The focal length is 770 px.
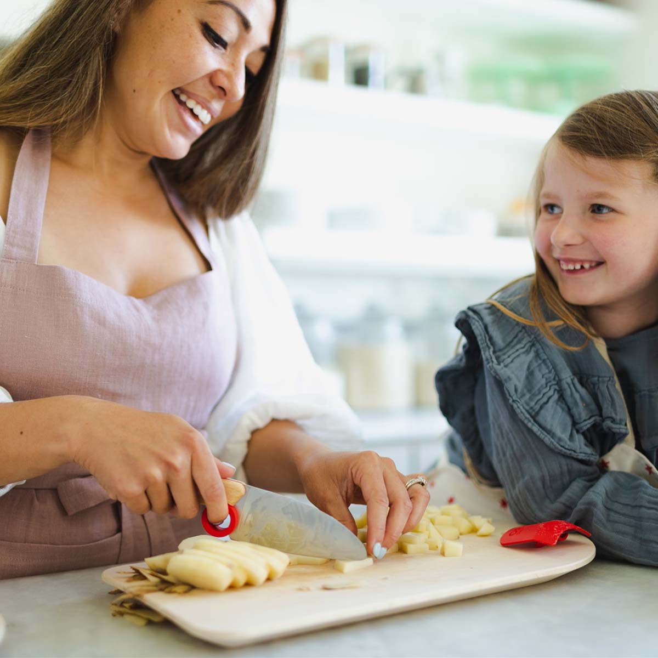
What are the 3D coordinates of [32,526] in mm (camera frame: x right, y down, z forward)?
(-368, 245, 951)

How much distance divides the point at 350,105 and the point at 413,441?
1124mm

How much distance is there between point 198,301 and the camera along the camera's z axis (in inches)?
43.5

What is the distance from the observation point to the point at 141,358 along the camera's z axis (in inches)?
40.0

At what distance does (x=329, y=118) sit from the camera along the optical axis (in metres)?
2.67

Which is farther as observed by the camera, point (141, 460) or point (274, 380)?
point (274, 380)

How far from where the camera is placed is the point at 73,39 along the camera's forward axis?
104cm

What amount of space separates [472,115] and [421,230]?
1.60 feet

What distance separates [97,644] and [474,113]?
2.47m

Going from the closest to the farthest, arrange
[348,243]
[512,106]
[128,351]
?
1. [128,351]
2. [348,243]
3. [512,106]

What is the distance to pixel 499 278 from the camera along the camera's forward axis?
10.4 ft

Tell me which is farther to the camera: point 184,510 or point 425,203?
point 425,203

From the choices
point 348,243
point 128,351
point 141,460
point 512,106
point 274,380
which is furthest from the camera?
point 512,106

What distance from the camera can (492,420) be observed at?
41.7 inches

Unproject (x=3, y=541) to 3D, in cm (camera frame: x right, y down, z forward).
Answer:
(-40, 26, 93)

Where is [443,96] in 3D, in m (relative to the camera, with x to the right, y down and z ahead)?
(0.41, -0.83, 2.75)

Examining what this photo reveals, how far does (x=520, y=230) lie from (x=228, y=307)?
1.92 meters

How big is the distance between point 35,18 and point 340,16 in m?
1.84

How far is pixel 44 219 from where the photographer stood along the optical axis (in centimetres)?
101

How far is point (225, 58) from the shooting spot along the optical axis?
1073mm

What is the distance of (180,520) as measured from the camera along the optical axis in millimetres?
1082

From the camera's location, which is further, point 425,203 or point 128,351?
point 425,203

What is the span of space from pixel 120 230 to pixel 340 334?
179 centimetres
